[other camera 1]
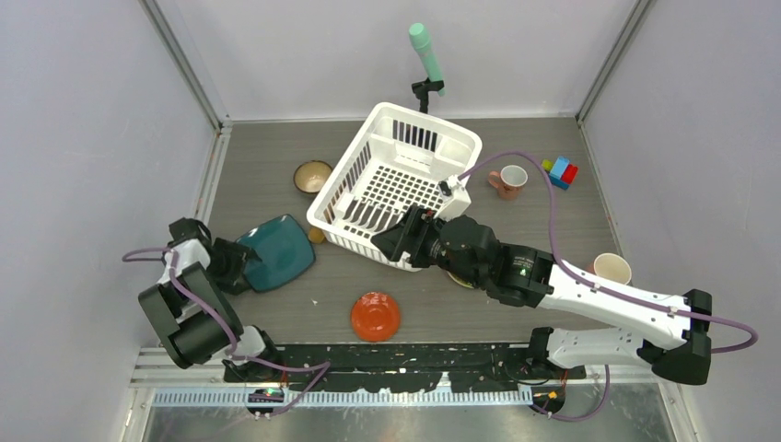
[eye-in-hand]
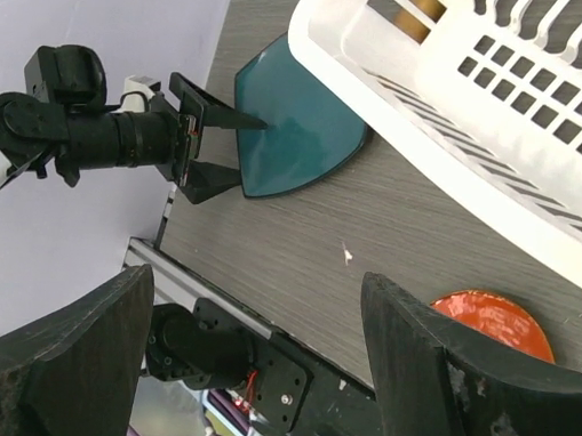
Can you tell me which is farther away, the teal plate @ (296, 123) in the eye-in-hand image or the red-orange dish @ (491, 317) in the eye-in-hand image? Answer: The teal plate, I'd say.
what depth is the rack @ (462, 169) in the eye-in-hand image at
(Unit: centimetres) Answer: Approximately 25.2 centimetres.
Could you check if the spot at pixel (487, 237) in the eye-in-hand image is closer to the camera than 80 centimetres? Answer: yep
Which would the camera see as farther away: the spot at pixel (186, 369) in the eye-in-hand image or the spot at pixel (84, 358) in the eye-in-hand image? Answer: It's the spot at pixel (186, 369) in the eye-in-hand image.
